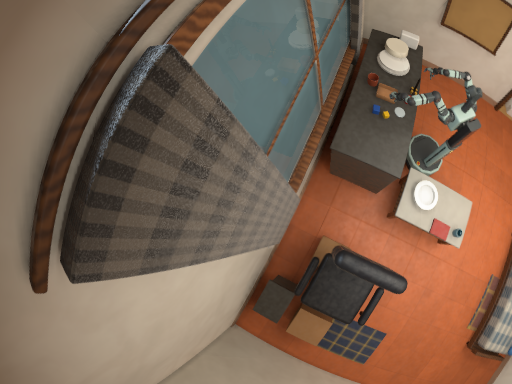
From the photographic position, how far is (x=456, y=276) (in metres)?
1.717

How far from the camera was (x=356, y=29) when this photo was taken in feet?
4.964

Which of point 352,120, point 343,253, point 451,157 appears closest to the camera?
point 343,253

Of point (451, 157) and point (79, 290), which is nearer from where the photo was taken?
point (79, 290)

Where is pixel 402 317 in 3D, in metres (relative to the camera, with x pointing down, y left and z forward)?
(1.591, -1.857, 1.886)

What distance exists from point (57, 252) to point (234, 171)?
55.3cm

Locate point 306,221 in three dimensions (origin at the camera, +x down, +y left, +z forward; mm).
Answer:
(362, -620, 2526)

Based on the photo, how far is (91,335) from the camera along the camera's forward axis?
0.444 m

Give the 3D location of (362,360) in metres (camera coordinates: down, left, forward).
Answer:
(2.224, -1.406, 1.904)

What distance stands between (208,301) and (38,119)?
140.8 cm

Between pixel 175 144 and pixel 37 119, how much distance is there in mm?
287

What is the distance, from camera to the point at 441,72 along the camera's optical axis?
3.577ft

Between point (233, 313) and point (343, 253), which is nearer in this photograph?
point (343, 253)

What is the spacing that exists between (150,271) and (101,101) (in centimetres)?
41.8

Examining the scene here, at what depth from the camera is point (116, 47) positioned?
23.2 cm

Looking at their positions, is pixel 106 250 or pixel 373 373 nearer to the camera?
pixel 106 250

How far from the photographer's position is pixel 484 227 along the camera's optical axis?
65.13 inches

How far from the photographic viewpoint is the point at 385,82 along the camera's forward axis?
1.639 m

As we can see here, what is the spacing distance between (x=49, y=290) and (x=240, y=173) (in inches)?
26.72

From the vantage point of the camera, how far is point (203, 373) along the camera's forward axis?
143.3cm

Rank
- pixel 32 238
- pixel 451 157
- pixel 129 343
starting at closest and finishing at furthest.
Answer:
pixel 32 238 → pixel 129 343 → pixel 451 157

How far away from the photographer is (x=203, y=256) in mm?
707

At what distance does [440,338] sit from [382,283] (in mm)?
2295
